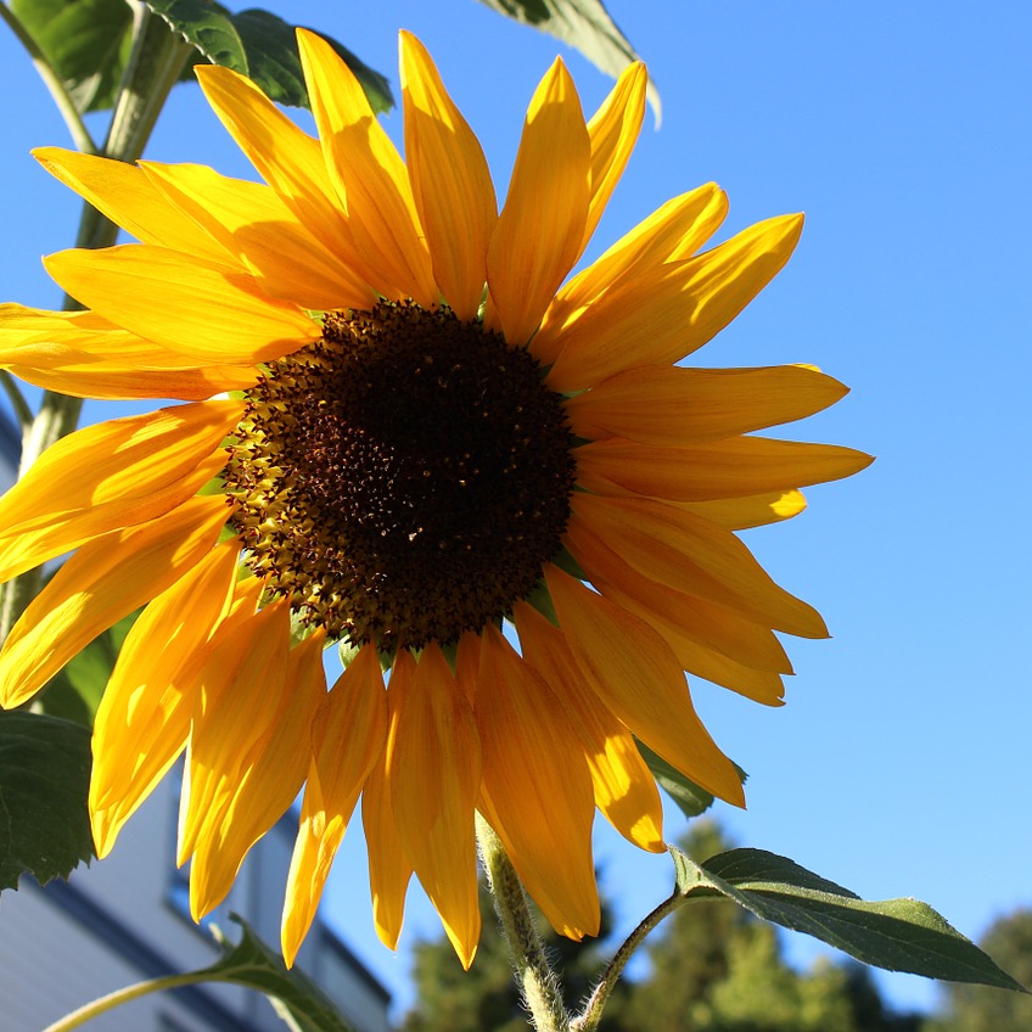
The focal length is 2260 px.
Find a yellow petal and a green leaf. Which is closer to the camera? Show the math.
Yellow petal: at (332, 787), depth: about 48.6 cm
Green leaf: at (841, 916), depth: about 43.6 cm
Compare the depths: 43.6 < 48.6
Answer: green leaf
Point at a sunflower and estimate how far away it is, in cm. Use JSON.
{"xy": [398, 492], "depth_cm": 51.9}
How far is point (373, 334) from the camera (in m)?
0.506
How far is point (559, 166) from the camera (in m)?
0.461
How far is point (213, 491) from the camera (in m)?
0.518
